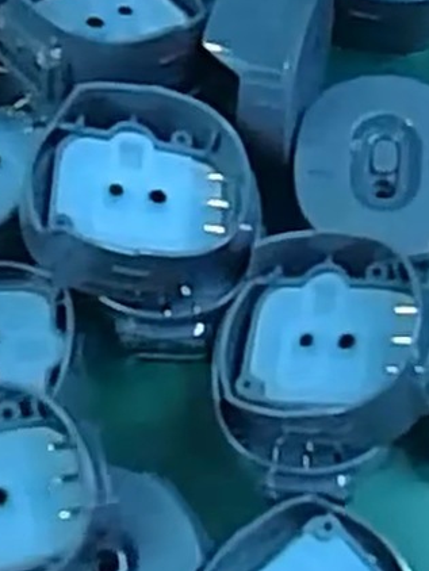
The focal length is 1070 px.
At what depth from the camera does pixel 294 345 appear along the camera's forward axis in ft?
0.441

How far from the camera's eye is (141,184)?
0.143 m

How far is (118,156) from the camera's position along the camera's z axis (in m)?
0.144

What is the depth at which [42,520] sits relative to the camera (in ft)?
0.404

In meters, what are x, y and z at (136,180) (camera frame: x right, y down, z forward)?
(-0.010, -0.014, 0.143)

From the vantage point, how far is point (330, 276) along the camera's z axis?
0.448 feet

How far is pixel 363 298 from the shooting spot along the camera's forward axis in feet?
0.439

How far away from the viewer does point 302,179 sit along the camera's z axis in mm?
148

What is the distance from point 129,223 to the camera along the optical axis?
14.0 centimetres

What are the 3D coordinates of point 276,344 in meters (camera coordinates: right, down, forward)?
(0.008, 0.007, 0.135)

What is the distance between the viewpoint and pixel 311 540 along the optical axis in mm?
134

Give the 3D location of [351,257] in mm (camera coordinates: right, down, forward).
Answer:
(18, -4, 137)

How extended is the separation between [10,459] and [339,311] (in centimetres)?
4.4

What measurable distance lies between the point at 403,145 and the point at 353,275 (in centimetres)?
2.4
